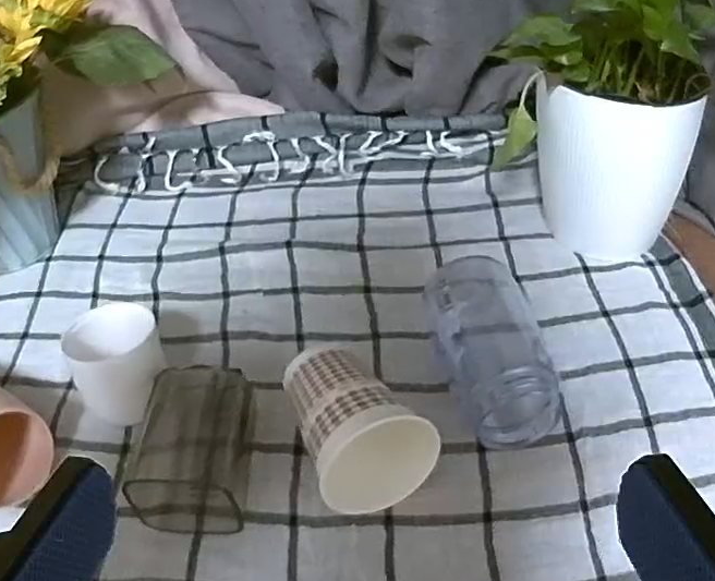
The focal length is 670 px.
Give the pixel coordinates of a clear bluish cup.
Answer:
(491, 346)

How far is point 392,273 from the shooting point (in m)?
0.548

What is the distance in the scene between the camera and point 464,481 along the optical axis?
15.51 inches

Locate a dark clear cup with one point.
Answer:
(193, 437)

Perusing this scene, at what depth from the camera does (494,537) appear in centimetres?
36.3

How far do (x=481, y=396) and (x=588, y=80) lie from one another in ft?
0.806

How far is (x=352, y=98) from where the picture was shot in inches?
25.73

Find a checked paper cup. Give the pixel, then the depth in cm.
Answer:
[361, 428], 34.7 cm

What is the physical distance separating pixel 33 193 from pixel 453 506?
44.2 centimetres

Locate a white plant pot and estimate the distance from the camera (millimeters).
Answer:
[617,166], 472 millimeters

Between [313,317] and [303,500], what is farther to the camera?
[313,317]

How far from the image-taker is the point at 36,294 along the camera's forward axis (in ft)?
1.818

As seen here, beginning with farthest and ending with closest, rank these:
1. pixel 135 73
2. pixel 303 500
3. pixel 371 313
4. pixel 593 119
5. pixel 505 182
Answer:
pixel 505 182 → pixel 135 73 → pixel 371 313 → pixel 593 119 → pixel 303 500

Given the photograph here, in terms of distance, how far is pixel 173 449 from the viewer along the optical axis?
1.243ft

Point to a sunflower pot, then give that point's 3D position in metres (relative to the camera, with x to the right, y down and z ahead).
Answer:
(1,192), at (-0.312, -0.084, 0.526)

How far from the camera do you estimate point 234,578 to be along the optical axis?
0.353 meters

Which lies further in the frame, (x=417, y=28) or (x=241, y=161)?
(x=241, y=161)

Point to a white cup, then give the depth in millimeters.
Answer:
(110, 358), 396 millimeters

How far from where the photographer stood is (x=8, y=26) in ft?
1.499

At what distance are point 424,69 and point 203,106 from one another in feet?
0.793

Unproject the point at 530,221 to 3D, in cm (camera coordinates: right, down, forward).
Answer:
(15.5, -6.1, 58.9)

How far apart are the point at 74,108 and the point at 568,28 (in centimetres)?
47.3

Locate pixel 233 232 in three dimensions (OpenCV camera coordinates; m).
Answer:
(-0.113, -0.052, 0.604)
